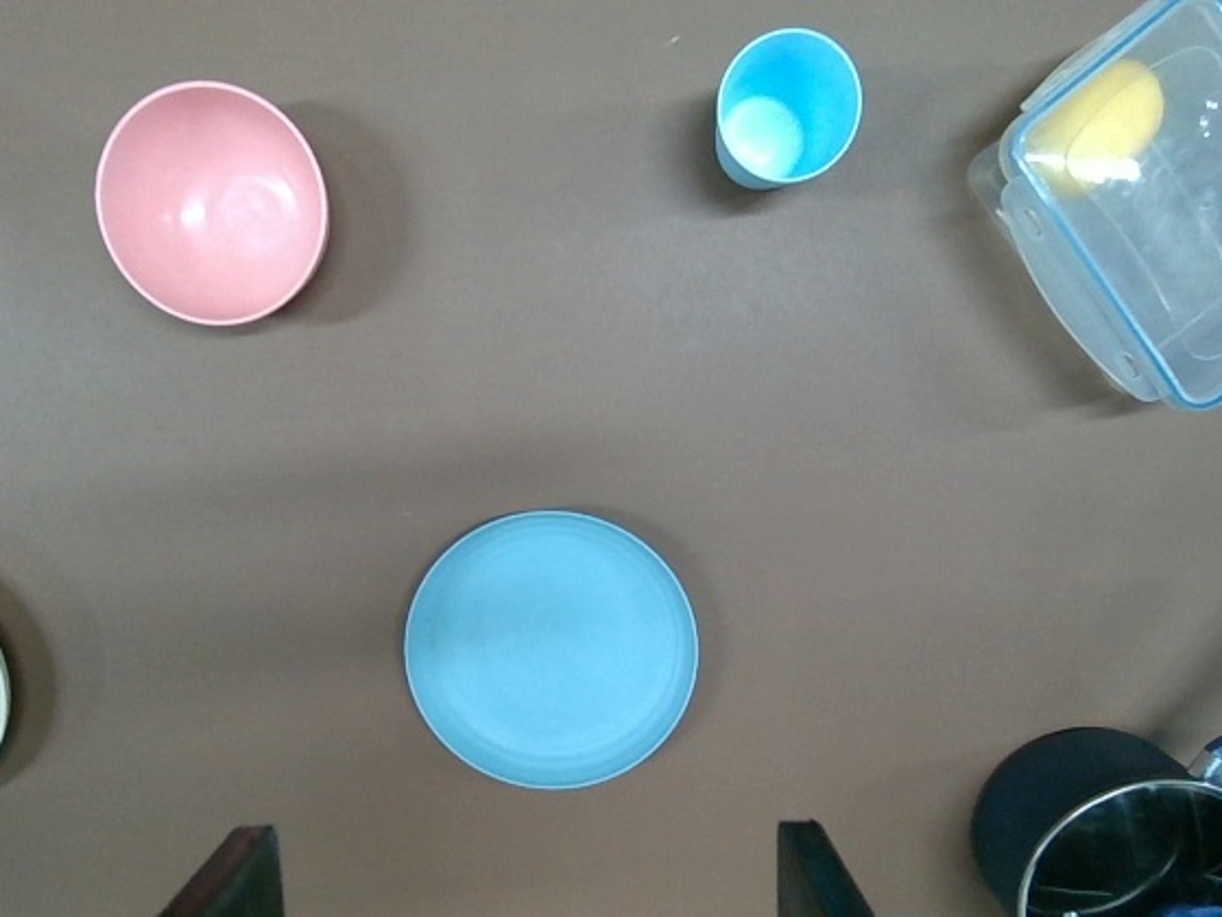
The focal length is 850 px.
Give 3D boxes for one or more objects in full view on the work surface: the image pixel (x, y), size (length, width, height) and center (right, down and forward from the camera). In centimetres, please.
- blue cup: [788, 105]; [8.4, 7.5, 5.5]; [10.2, -20.0, 52.1] cm
- pink bowl: [212, 204]; [13.7, 12.5, 4.7]; [-24.1, -15.4, 52.9] cm
- blue plate: [544, 649]; [19.6, 18.9, 1.7]; [-4.1, 13.3, 57.7] cm

